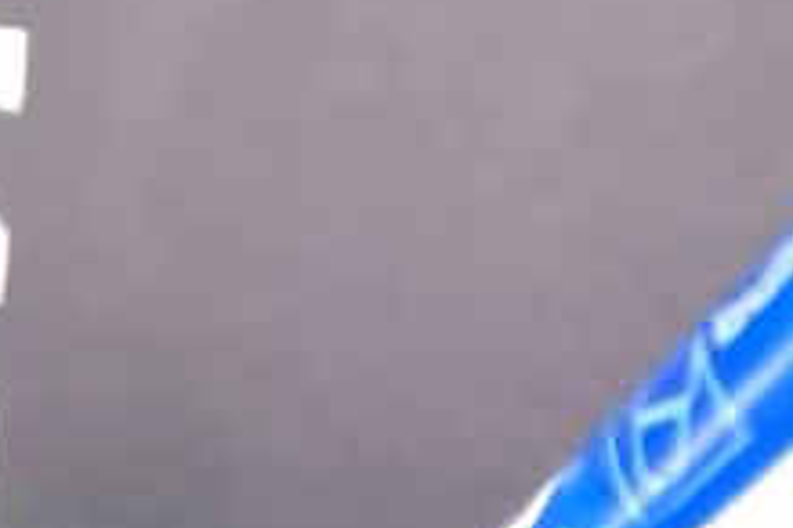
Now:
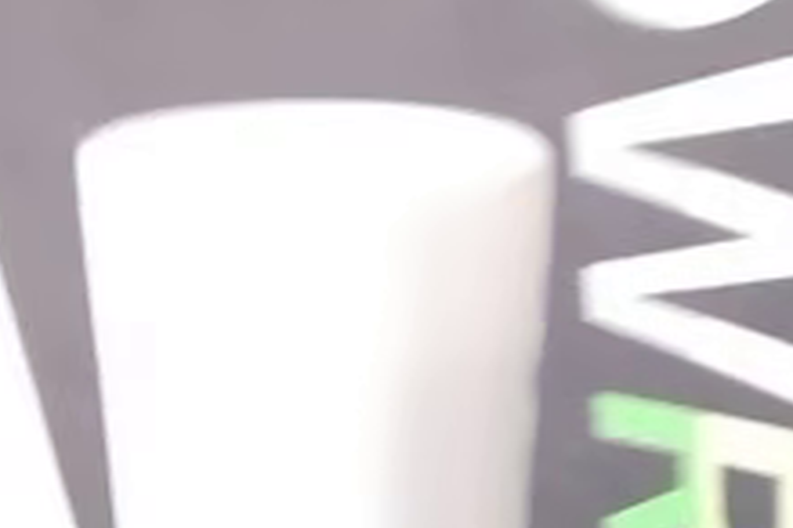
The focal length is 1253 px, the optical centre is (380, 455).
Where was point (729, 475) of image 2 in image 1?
out of view
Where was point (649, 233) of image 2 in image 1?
out of view
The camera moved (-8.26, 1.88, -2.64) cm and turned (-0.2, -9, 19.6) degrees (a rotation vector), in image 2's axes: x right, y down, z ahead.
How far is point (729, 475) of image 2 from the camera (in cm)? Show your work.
Same point in image 1: out of view, so can't triangulate
Estimated depth ~ 19.3 cm
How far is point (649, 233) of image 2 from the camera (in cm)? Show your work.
Same point in image 1: out of view, so can't triangulate
Estimated depth ~ 18.4 cm
